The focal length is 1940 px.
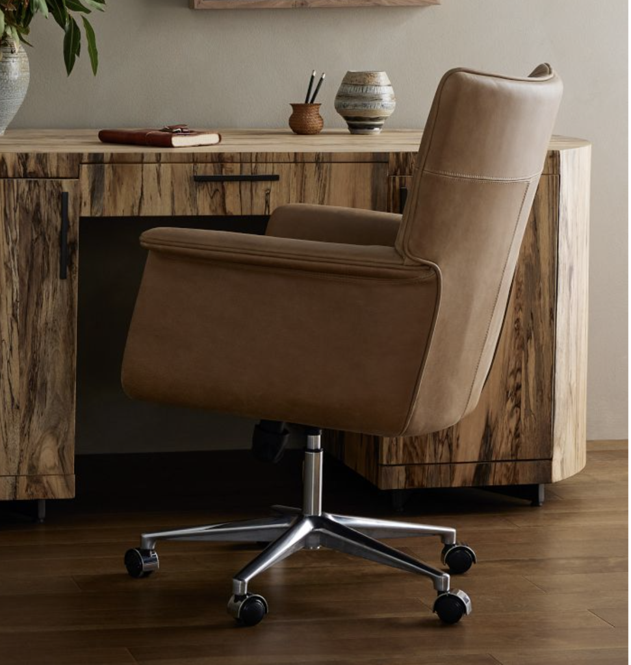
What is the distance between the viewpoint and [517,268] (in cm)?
452

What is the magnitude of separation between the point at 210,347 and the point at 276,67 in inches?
76.5

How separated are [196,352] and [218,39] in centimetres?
191

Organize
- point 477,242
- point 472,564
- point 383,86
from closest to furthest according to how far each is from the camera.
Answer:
point 477,242 < point 472,564 < point 383,86

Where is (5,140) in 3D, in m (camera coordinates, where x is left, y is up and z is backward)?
(0.72, 0.44, -4.49)

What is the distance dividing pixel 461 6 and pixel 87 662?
2.64 meters

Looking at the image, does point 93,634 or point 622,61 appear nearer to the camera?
point 93,634

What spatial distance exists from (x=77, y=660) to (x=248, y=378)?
575 mm

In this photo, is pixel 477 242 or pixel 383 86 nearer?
pixel 477 242

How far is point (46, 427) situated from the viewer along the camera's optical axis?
4.31 meters

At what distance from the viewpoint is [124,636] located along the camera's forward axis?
11.4 ft

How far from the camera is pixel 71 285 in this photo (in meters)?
4.24

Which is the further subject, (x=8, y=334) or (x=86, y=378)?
(x=86, y=378)

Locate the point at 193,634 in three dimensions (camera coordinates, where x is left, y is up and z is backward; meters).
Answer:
(0.22, -0.54, -3.48)

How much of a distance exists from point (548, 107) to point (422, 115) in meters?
1.97

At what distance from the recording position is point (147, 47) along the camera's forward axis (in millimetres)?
5169

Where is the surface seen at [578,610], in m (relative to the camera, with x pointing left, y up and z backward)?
(-0.50, -0.53, -3.70)

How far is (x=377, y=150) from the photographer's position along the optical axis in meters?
4.37

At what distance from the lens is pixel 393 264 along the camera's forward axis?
3304 millimetres

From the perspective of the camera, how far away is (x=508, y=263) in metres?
3.54

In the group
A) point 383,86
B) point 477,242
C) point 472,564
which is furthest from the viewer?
point 383,86

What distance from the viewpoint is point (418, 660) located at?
3.34 metres

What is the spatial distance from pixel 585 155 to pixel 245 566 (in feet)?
4.95
